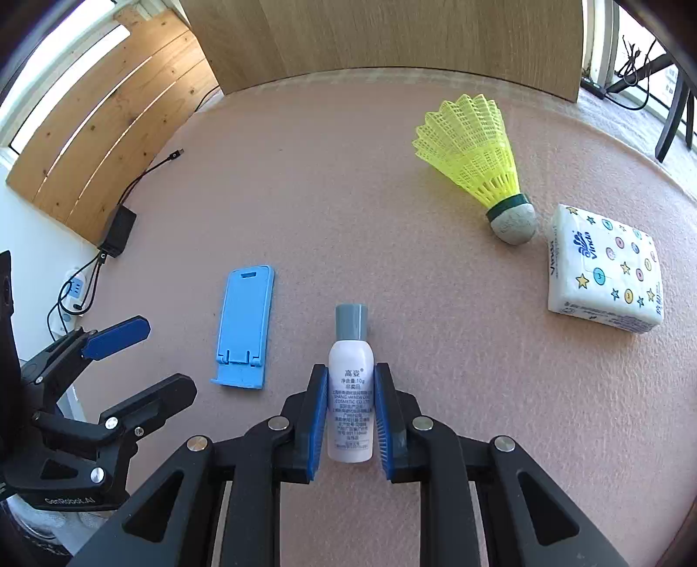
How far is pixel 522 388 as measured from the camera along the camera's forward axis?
0.105 m

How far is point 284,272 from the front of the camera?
16.6cm

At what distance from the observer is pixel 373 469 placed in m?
0.114

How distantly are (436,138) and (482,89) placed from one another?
15.6 centimetres

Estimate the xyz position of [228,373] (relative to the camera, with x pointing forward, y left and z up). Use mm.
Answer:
(151, 75, -44)

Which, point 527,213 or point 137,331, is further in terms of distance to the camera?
point 137,331

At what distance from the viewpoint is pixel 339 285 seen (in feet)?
0.496

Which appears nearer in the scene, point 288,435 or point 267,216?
point 288,435

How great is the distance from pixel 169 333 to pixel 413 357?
0.622 ft

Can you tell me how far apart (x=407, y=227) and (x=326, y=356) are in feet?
0.282

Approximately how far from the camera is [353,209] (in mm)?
165

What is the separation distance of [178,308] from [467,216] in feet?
0.730

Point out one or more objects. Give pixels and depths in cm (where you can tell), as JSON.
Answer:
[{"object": "yellow shuttlecock", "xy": [475, 162], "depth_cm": 11.3}, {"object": "phone stand", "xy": [244, 325], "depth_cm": 15.7}, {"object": "white tissue pack", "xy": [606, 271]}, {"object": "small white bottle", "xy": [351, 393], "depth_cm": 10.8}]

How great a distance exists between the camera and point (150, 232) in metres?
0.253

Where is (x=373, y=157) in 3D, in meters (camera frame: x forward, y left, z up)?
(0.176, -0.018, 0.106)

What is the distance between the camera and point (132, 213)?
0.282 metres

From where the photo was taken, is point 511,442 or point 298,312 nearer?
point 511,442

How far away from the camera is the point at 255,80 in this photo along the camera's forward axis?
0.307m
